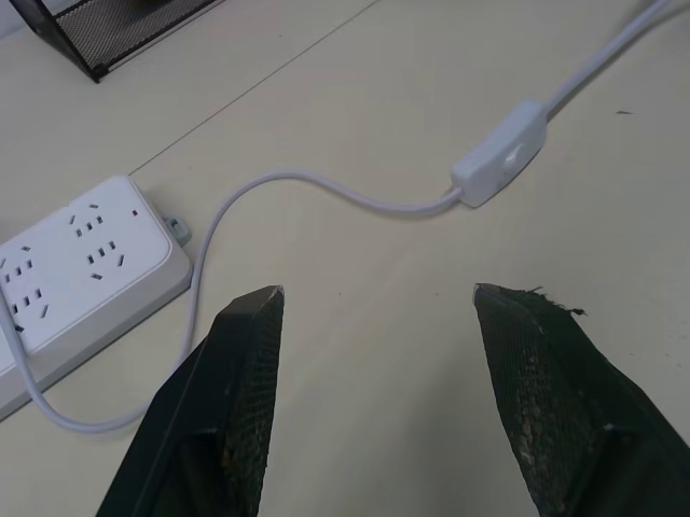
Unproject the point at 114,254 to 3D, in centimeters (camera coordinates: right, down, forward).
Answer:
(-12.2, -0.3, 22.4)

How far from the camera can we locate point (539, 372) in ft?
0.230

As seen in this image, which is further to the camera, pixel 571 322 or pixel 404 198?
pixel 404 198

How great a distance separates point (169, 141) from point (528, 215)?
25.6cm

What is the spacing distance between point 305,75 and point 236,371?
300 mm

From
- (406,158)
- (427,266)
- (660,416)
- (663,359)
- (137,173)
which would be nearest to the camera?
(660,416)

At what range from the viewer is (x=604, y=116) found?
0.735ft

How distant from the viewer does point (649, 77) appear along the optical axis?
9.09 inches

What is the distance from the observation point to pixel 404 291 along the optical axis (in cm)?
19.8

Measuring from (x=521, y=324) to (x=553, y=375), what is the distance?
1.3 cm

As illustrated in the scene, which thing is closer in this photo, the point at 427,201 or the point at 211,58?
the point at 427,201

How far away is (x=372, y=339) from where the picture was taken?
188 millimetres

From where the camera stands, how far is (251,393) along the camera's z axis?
0.070m

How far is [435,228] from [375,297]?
0.047 m

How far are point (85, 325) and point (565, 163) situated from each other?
0.841ft

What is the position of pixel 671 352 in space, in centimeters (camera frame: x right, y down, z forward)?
(12.0, 3.4, 15.5)

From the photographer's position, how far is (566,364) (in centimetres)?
6.5

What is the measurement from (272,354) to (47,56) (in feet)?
1.775

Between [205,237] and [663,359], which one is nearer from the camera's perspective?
[663,359]

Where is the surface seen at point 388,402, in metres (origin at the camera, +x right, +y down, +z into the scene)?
(0.016, 0.054, 0.161)

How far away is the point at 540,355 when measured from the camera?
7.0 cm

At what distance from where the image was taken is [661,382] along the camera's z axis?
15.0 centimetres

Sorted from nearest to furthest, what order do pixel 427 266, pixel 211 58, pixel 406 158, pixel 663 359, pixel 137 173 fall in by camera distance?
1. pixel 663 359
2. pixel 427 266
3. pixel 406 158
4. pixel 137 173
5. pixel 211 58
